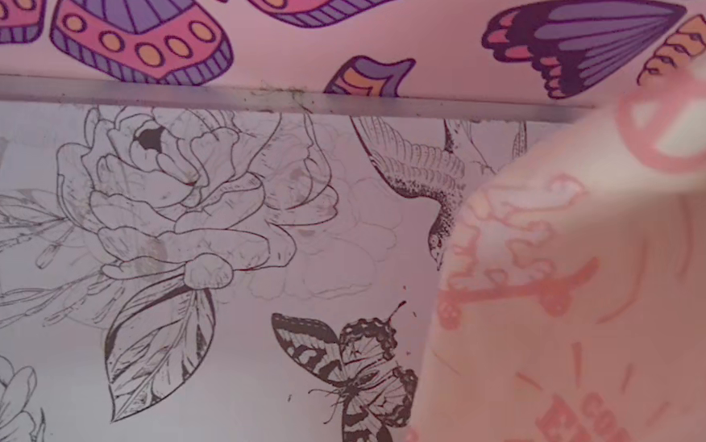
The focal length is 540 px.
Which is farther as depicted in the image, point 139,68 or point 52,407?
point 139,68

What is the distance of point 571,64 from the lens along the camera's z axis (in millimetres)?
353

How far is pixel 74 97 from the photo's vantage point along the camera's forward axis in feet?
1.102

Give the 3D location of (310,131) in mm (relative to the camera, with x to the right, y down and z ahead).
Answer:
(-21, -45, 327)

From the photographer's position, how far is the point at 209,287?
0.280m

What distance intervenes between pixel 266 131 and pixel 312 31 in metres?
0.058

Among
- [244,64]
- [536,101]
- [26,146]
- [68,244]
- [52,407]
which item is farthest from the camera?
[536,101]

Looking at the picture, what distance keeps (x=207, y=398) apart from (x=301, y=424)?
0.144ft

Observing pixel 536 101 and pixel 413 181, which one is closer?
pixel 413 181

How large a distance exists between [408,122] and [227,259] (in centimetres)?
13.0

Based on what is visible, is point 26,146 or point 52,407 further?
point 26,146

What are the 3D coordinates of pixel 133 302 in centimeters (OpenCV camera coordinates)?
(-10.1, 3.8, 27.4)

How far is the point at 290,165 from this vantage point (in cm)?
31.5

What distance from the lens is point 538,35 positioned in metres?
0.333

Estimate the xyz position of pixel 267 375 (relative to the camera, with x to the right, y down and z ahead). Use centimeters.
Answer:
(-3.9, 7.0, 26.0)

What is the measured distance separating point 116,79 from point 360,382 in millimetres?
215

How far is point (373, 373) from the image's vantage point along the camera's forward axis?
26.2cm

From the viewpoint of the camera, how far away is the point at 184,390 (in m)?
0.255

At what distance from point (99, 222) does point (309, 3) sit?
0.150m

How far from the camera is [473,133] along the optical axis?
33.7 centimetres

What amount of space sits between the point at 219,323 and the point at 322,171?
0.097 m

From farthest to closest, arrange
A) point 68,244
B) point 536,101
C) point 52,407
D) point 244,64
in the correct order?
point 536,101, point 244,64, point 68,244, point 52,407

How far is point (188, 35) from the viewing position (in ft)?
1.078
